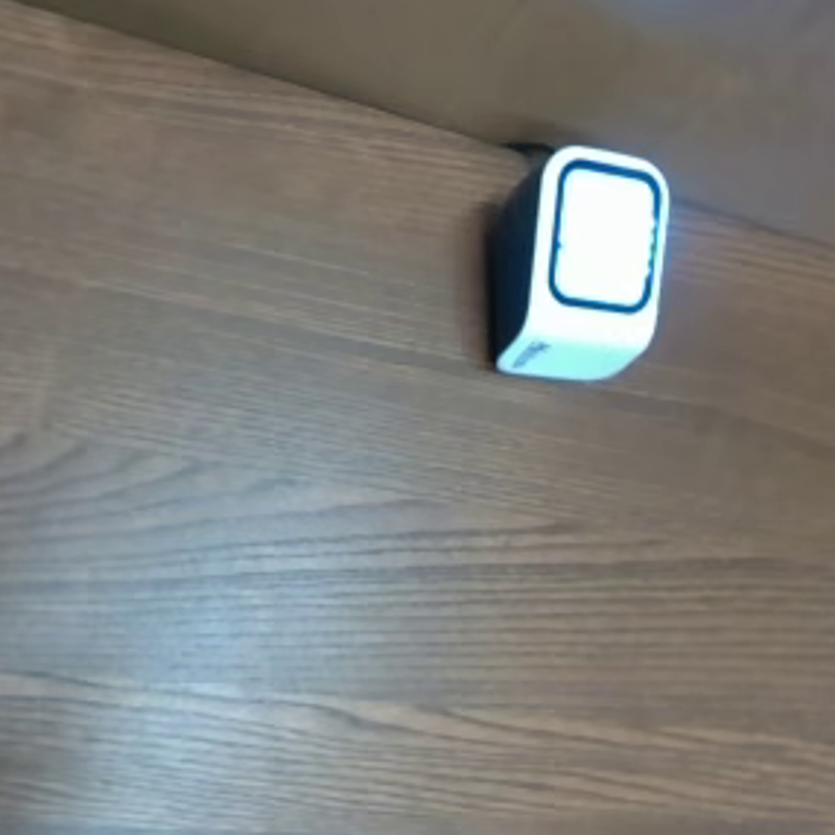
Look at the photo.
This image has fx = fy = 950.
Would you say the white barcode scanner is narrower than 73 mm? nope
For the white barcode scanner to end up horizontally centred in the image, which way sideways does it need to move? left
